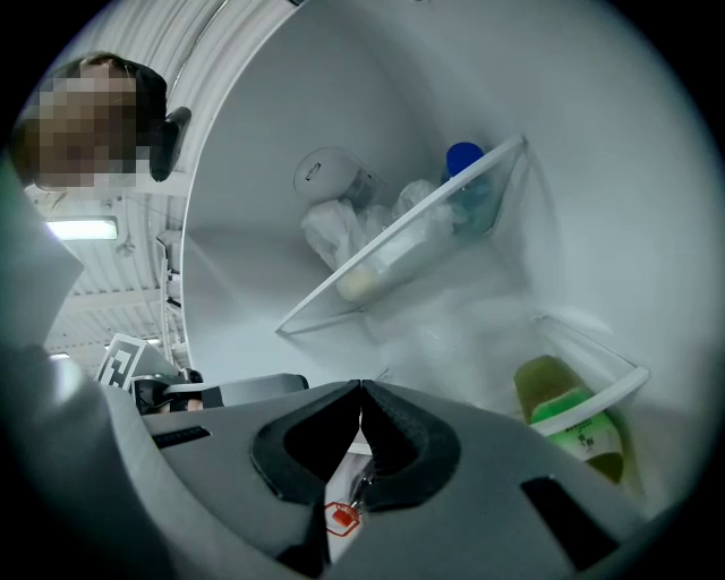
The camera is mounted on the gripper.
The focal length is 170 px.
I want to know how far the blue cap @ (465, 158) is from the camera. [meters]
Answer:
~0.13 meters.
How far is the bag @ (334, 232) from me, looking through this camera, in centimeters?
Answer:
~30 centimeters.
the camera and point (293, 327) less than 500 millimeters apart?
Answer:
Yes.
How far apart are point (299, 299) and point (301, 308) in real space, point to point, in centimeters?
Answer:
~15 centimeters.
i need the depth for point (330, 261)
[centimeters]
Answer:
~35 centimeters.
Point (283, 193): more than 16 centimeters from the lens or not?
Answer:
Yes.
